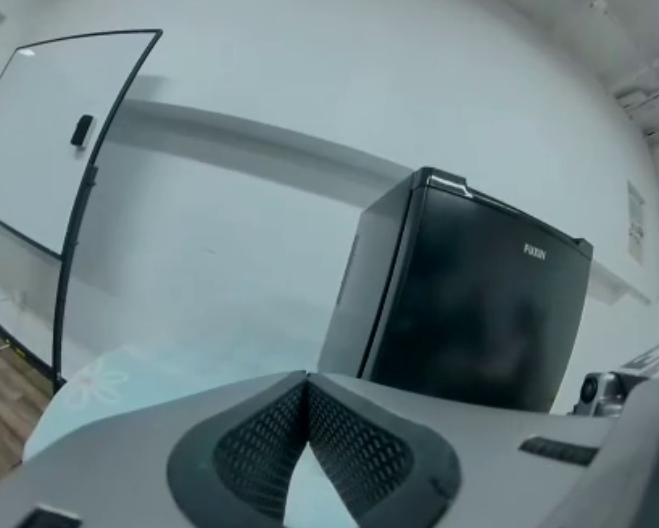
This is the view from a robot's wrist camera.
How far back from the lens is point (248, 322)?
903 mm.
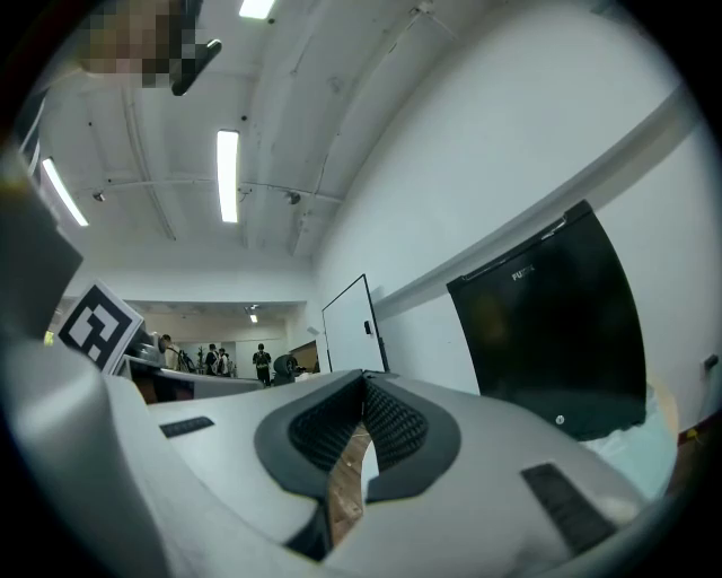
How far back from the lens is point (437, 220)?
1006 mm.
